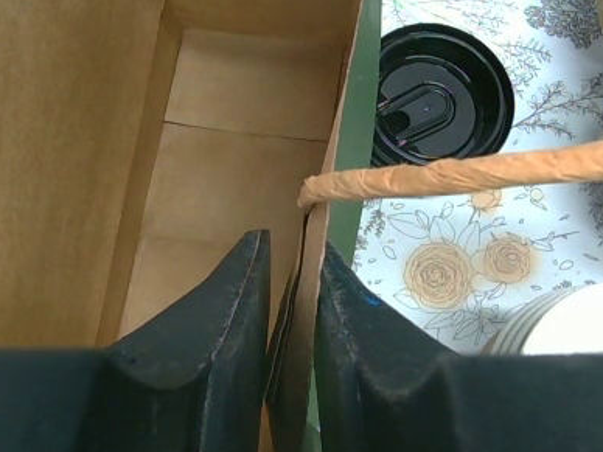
(1) Say the depth of the spot at (392, 95). Answer in cm. Format: JSON
Solution: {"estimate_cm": 34.6}
(2) The spot at (578, 373) to the spot at (257, 67), how far, in cm? Format: JSON
Solution: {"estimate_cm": 34.4}
(3) Which is farther away in this picture, the spot at (550, 299) or the spot at (454, 42)? Format: JSON
Solution: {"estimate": "spot at (454, 42)"}
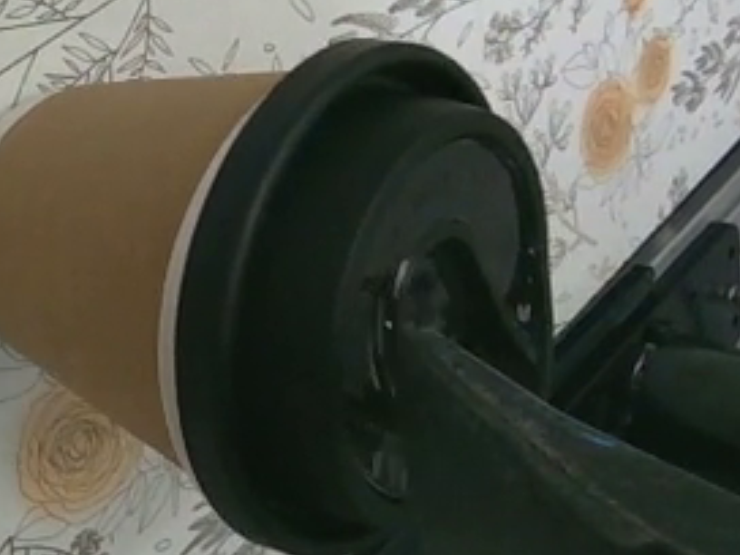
(4) Say the depth of the spot at (284, 452). Answer in cm. Format: JSON
Solution: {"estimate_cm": 16.0}
(5) The spot at (102, 36) to the spot at (284, 452), how far, in cm? Format: JSON
Solution: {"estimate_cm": 12.7}
(6) Which is farther away in this picture, the spot at (686, 202) or the spot at (246, 287)? Format: JSON
Solution: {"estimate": "spot at (686, 202)"}
